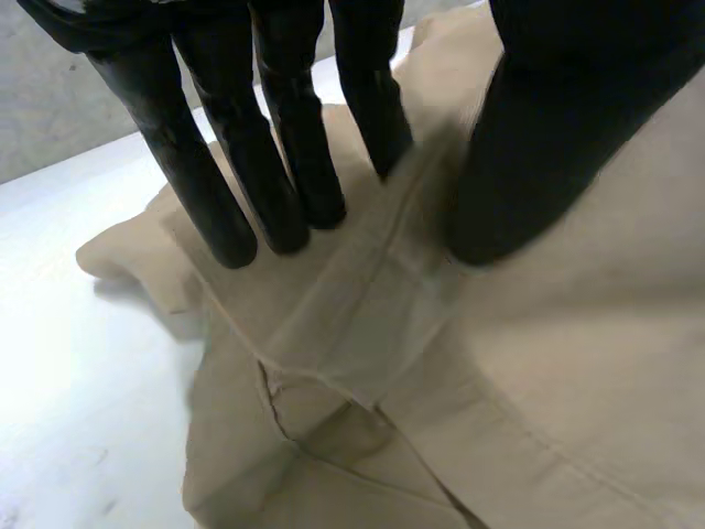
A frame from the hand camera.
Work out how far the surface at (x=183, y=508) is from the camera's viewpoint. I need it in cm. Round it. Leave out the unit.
15
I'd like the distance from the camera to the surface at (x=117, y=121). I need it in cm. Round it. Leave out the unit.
61
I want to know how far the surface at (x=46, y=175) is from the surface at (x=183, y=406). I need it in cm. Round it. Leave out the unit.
52
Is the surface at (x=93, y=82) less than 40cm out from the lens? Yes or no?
No.
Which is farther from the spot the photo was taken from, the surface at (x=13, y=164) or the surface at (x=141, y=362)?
surface at (x=13, y=164)
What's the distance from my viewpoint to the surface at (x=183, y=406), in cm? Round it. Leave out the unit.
19
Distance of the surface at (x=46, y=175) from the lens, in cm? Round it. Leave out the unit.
55
